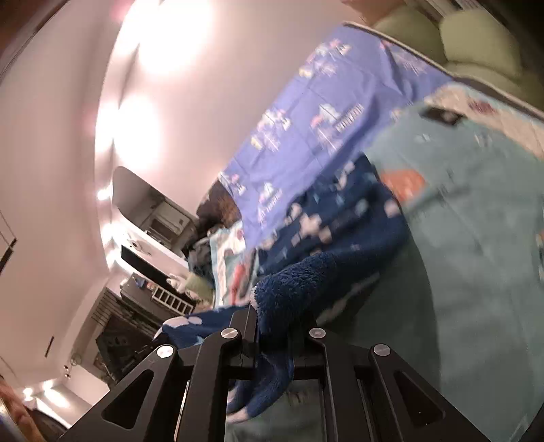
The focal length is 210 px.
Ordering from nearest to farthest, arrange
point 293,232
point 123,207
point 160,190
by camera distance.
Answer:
1. point 293,232
2. point 160,190
3. point 123,207

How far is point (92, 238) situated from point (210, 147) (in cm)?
268.8

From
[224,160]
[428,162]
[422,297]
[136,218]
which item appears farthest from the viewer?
[136,218]

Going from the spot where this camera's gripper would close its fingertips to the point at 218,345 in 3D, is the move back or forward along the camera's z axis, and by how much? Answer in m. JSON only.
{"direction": "back", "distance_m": 0.057}

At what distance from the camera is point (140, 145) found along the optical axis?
1.65m

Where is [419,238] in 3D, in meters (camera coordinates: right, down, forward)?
(0.193, -0.001, 0.231)

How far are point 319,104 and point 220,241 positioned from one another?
1.13 meters

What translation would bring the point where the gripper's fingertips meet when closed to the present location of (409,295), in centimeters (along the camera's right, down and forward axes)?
(15.5, 2.8, 7.0)

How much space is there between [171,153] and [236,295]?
5.130 ft

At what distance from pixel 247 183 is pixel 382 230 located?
50.16 inches

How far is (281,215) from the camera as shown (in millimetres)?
1005

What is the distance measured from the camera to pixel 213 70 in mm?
1098

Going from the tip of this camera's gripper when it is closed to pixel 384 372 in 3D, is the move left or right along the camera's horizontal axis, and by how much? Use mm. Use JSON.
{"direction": "right", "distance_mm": 37}

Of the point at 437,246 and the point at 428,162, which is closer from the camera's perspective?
the point at 437,246

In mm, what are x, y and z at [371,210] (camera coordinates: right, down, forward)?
(163, -47, 323)

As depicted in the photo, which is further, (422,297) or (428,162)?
(428,162)

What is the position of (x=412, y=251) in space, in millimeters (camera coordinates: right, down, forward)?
(179, 17, 230)

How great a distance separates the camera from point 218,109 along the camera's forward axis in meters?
1.31

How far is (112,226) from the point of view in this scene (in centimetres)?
292.9

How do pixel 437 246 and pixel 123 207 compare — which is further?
pixel 123 207

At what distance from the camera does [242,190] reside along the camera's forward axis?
148.2cm

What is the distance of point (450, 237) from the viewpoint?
190mm

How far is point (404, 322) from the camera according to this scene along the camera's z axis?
0.18m

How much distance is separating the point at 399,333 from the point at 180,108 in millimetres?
1870

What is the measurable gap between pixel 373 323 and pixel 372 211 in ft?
0.61

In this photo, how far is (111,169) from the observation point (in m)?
1.97

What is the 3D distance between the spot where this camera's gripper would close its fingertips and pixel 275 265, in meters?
0.38
